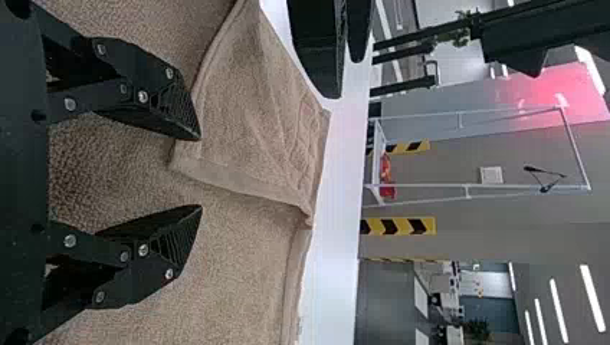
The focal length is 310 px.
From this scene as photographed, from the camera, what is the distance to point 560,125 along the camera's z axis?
200.6 centimetres

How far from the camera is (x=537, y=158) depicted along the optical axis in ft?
6.440

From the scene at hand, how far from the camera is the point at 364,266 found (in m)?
3.304

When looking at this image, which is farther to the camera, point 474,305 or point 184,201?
point 474,305

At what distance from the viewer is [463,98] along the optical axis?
2.402 m

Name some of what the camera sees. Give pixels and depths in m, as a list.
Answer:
- towel [252,122]: 0.265 m

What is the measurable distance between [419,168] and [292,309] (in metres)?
2.155

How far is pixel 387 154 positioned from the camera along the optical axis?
2.460 m

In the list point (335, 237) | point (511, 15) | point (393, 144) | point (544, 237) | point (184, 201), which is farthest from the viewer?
point (393, 144)

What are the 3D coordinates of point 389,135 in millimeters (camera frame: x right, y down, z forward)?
(629, -280, 2475)

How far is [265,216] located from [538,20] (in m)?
1.996

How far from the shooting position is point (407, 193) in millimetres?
2205

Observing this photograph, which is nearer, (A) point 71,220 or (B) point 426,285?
(A) point 71,220

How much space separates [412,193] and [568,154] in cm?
95.3

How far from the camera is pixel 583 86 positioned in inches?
81.82

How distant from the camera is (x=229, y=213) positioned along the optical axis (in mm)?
243

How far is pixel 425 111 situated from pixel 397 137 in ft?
1.016

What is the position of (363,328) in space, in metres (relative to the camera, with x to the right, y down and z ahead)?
(0.534, 1.572, 3.101)
